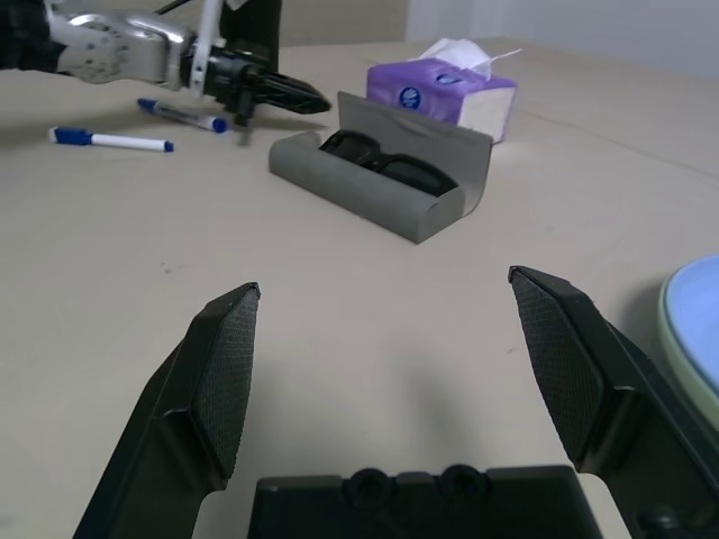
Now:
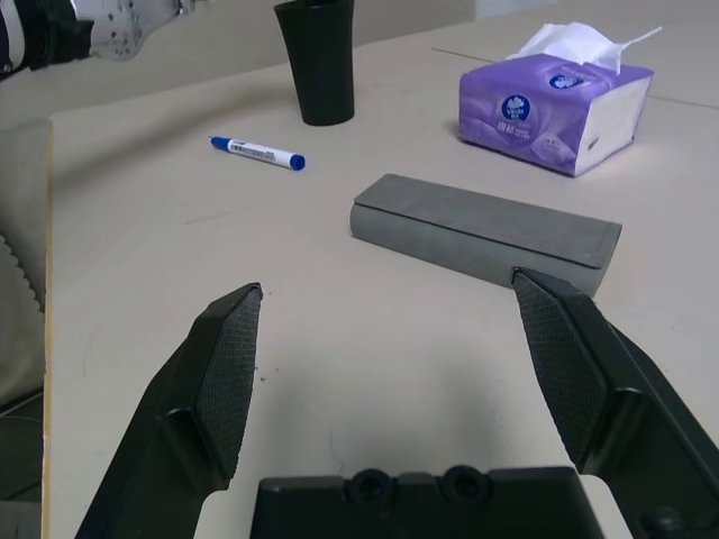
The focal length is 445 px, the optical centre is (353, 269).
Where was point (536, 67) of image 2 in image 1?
[428, 67]
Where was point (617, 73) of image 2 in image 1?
[487, 79]
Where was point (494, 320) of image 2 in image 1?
[370, 243]
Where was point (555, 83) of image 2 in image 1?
[440, 79]
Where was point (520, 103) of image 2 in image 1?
[414, 94]
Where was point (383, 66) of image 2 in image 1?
[309, 63]
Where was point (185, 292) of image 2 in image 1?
[106, 213]
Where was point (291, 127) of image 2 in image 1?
hidden
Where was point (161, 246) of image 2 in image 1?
[83, 178]
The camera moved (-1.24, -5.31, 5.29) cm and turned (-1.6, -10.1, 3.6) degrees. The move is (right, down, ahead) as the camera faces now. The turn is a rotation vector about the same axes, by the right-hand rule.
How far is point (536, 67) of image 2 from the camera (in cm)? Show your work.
Same point in image 1: (428, 67)
Lens distortion: small
With the camera's turn undone = (428, 67) rotated by (1.6, 10.1, -3.6) degrees = (499, 35)
Parallax in x = 499 − 536 = -37 px
Pixels from centre = 499 − 353 = 146 px
Depth = (focal length × move right − pixels from centre × move ahead) ÷ parallax = (445 × (-1.24) − 146 × 5.29) ÷ (-37) = (-551.8 − 772.34) ÷ (-37) = -1324.14 ÷ (-37) = 35.8 cm
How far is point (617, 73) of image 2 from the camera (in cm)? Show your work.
Same point in image 1: (487, 79)
Lens distortion: small
With the camera's turn undone = (487, 79) rotated by (1.6, 10.1, -3.6) degrees = (567, 39)
Parallax in x = 567 − 617 = -50 px
Pixels from centre = 567 − 353 = 214 px
Depth = (focal length × move right − pixels from centre × move ahead) ÷ parallax = (445 × (-1.24) − 214 × 5.29) ÷ (-50) = (-551.8 − 1132.06) ÷ (-50) = -1683.86 ÷ (-50) = 33.7 cm
